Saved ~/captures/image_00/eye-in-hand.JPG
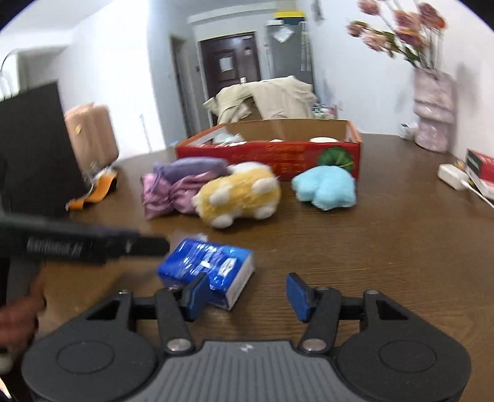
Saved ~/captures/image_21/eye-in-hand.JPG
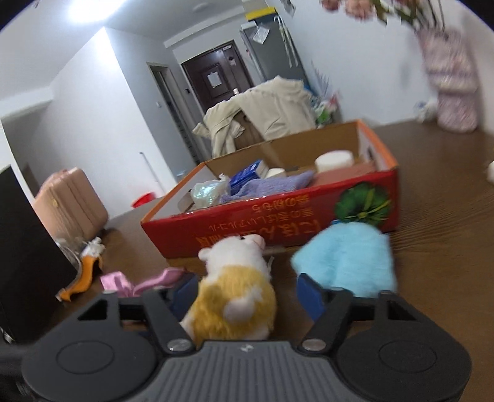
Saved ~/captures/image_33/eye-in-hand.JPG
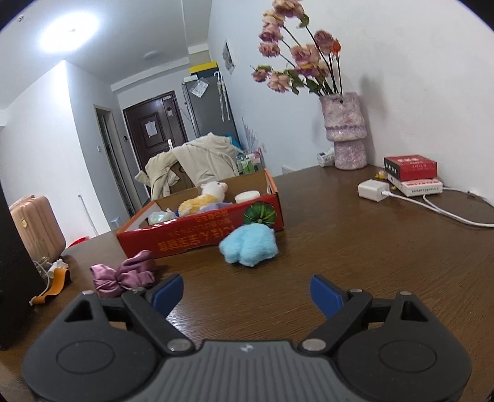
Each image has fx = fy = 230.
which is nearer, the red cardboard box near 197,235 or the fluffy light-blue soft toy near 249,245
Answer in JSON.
{"value": "fluffy light-blue soft toy"}
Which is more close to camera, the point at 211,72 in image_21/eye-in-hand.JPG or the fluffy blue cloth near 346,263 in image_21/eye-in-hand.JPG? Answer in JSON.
{"value": "fluffy blue cloth near 346,263 in image_21/eye-in-hand.JPG"}
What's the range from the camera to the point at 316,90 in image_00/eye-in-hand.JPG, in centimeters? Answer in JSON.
{"value_cm": 248}
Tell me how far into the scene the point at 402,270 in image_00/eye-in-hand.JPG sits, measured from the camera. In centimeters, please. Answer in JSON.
{"value_cm": 18}
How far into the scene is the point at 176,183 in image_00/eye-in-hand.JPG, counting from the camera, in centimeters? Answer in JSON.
{"value_cm": 31}
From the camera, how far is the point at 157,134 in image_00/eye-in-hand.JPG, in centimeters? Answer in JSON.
{"value_cm": 264}
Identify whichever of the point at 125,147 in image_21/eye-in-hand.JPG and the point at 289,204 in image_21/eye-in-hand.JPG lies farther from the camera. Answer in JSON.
{"value": "point at 125,147 in image_21/eye-in-hand.JPG"}
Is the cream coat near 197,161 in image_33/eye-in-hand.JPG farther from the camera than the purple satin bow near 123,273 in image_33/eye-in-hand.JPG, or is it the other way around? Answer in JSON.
{"value": "cream coat"}
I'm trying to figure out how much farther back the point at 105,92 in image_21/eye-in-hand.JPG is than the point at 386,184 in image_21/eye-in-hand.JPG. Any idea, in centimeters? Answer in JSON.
{"value_cm": 195}
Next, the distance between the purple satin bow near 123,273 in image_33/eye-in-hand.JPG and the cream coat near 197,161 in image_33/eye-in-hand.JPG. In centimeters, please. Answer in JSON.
{"value_cm": 97}
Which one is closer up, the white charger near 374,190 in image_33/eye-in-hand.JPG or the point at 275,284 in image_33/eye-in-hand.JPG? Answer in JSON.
{"value": "point at 275,284 in image_33/eye-in-hand.JPG"}
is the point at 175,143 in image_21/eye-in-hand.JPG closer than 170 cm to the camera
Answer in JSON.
{"value": false}
